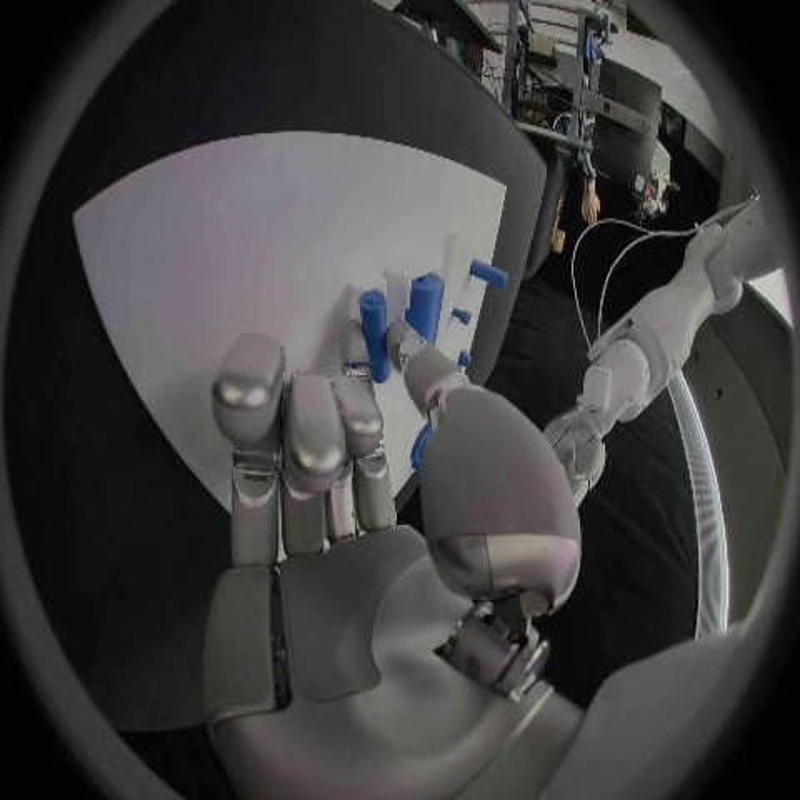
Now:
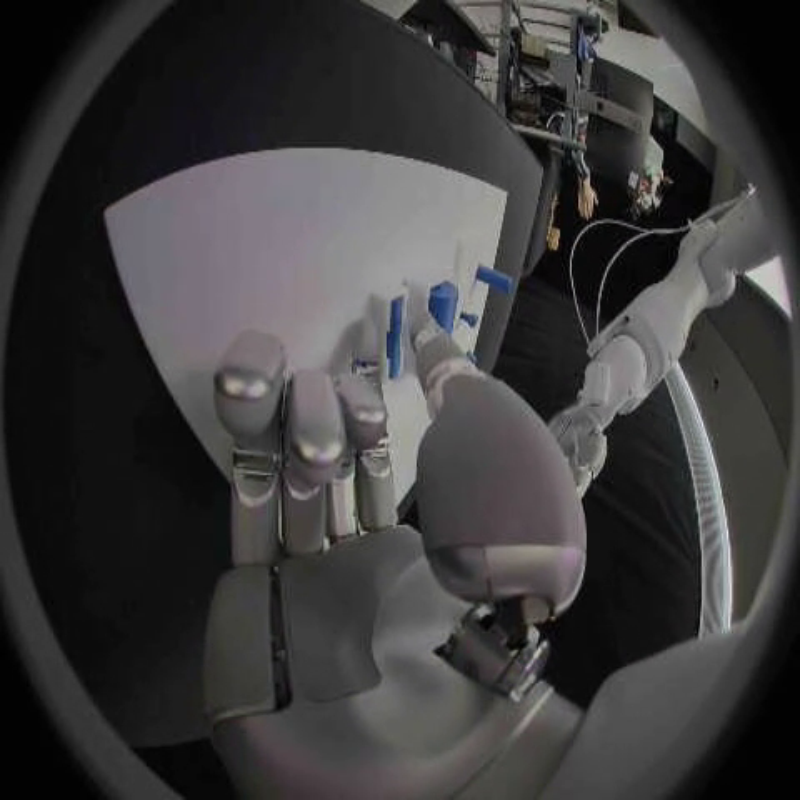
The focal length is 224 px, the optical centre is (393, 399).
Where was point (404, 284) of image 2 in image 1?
[384, 274]
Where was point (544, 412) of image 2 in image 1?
[541, 419]
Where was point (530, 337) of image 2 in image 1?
[531, 338]
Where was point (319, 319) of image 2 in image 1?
[290, 312]
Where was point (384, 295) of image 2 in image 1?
[369, 290]
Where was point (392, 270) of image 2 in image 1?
[373, 262]
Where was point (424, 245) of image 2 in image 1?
[410, 237]
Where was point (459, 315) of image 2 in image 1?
[450, 312]
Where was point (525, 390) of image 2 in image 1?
[525, 392]
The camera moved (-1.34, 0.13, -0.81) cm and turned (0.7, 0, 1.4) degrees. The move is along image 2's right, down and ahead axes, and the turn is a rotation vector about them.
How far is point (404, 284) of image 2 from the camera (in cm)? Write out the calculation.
Match in image 1: (384, 274)
Lens distortion: too large to triangulate
Depth ≈ 15.3 cm
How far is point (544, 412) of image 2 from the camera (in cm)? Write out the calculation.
Match in image 1: (541, 419)
Lens distortion: too large to triangulate
Depth ≈ 114.8 cm
